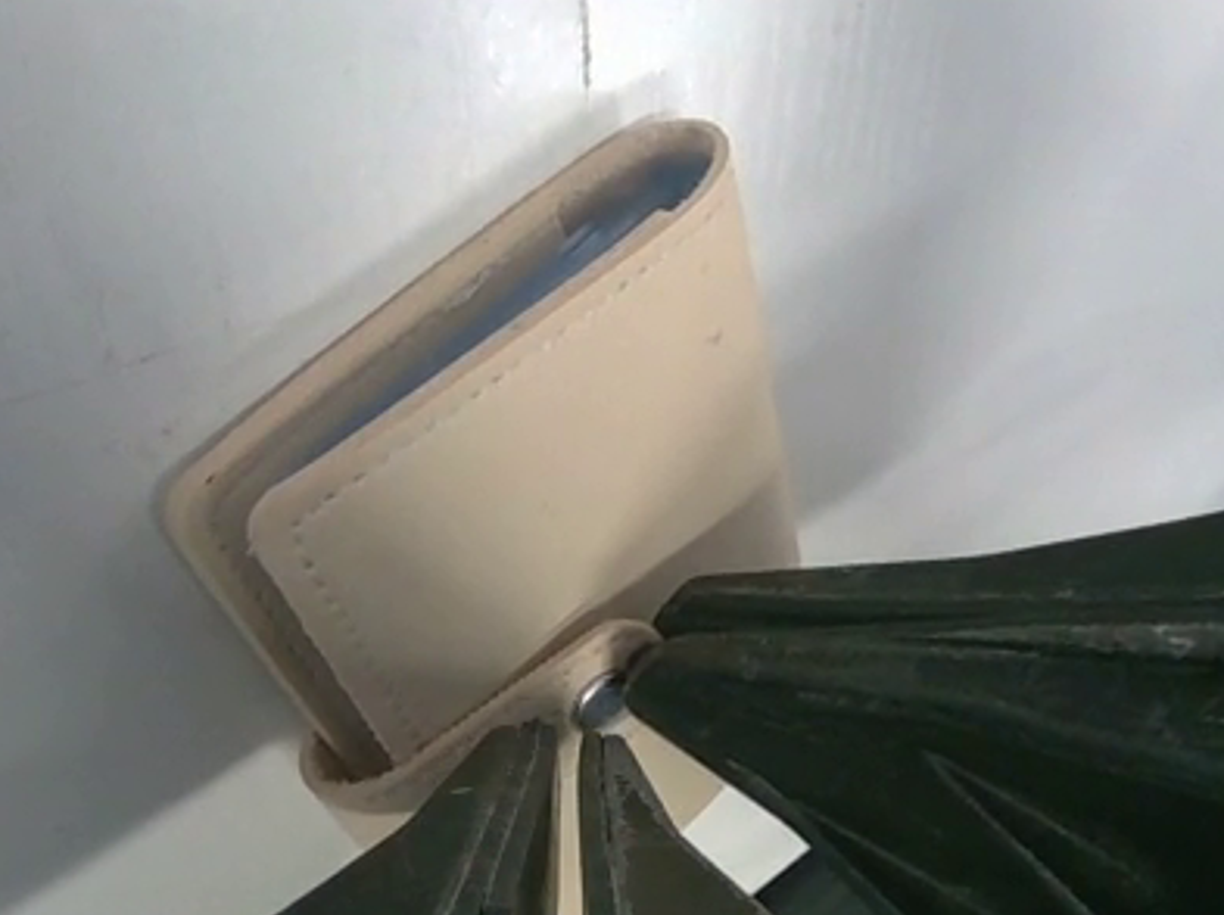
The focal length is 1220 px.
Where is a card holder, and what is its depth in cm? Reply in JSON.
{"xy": [446, 524], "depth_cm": 13.2}
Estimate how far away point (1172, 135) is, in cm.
25.4
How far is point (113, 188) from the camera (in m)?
0.109
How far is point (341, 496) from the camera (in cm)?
12.3
